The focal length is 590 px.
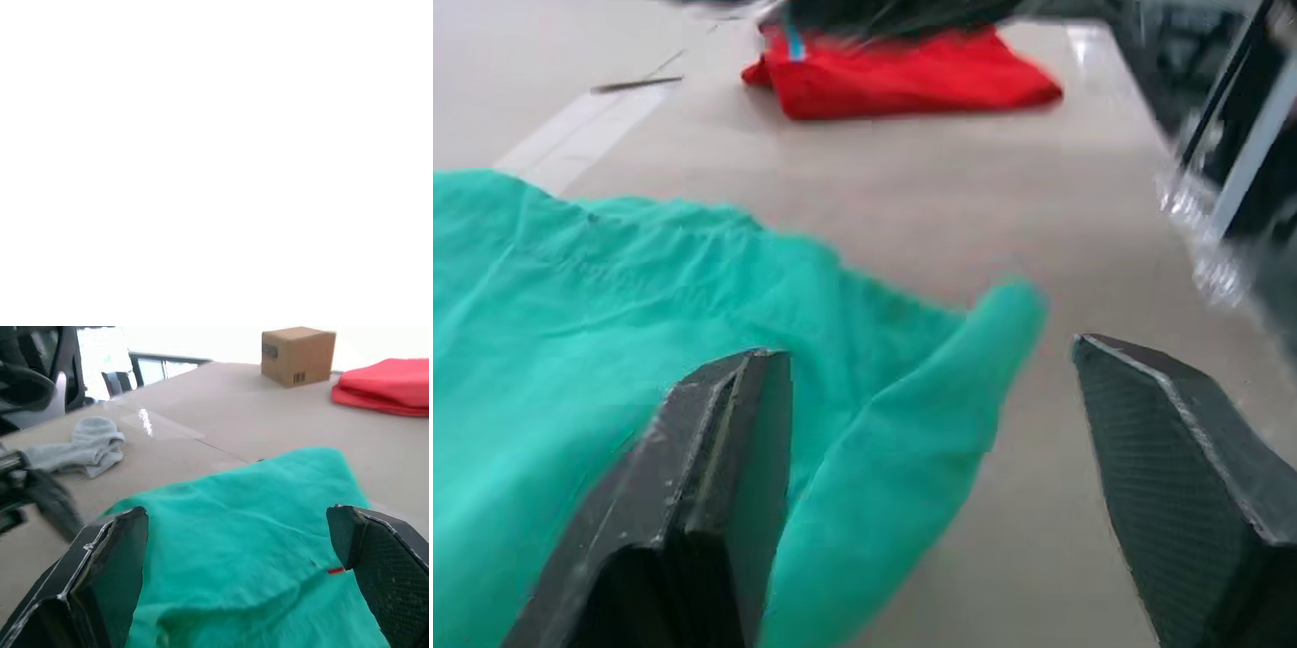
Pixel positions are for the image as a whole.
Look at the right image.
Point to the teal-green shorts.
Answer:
[575,379]

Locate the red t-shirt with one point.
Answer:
(895, 68)

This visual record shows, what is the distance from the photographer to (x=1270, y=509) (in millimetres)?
55

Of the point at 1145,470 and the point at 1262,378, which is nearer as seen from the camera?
the point at 1145,470

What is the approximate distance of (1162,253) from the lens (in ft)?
0.950

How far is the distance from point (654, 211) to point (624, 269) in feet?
0.117

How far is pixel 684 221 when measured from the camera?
0.737 ft

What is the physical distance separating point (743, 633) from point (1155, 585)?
5.0 centimetres

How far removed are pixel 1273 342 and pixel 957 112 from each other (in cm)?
26.9

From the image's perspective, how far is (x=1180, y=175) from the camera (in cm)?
35.6

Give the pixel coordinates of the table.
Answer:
[886,200]

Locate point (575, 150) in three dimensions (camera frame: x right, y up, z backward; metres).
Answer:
(-0.187, 0.112, -0.379)

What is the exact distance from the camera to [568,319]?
0.596 feet

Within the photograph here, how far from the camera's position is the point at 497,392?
155mm

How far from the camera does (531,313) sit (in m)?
0.183

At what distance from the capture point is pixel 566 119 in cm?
42.0

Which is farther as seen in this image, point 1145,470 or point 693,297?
point 693,297

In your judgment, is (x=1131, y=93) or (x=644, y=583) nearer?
(x=644, y=583)

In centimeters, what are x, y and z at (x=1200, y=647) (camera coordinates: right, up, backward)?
(3.6, -3.4, -6.1)

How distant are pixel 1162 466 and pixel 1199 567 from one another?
12mm
